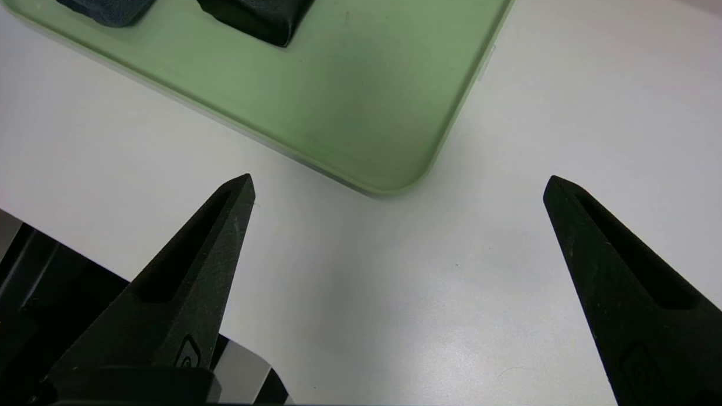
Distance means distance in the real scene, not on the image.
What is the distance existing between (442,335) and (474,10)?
240 mm

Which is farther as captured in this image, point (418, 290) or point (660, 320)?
point (418, 290)

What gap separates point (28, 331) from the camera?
0.296m

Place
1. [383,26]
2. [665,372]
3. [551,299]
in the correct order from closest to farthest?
[665,372] → [551,299] → [383,26]

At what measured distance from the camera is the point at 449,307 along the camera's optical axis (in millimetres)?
267

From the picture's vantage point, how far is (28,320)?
0.987 ft

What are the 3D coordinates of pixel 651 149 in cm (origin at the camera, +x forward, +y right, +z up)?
(26.6, 20.7, 3.8)

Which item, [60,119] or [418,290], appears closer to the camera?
[418,290]

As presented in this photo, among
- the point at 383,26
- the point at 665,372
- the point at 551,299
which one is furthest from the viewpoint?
the point at 383,26

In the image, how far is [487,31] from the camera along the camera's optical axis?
0.281 metres

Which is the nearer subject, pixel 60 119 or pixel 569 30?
pixel 569 30

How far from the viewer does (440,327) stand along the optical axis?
0.267 m

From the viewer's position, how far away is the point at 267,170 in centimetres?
28.7

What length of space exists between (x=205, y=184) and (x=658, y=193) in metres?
0.329

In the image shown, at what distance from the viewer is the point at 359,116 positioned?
0.283 metres

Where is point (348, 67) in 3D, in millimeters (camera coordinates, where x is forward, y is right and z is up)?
(287, -10, 102)

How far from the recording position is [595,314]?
0.285 feet

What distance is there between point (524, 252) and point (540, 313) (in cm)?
4.3

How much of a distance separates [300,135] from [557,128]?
0.616 ft

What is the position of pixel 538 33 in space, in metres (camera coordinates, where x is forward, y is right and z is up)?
(0.280, 0.132, 0.126)

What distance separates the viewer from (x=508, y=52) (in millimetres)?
281

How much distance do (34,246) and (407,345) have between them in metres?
0.406

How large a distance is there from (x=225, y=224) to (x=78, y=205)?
0.909 ft
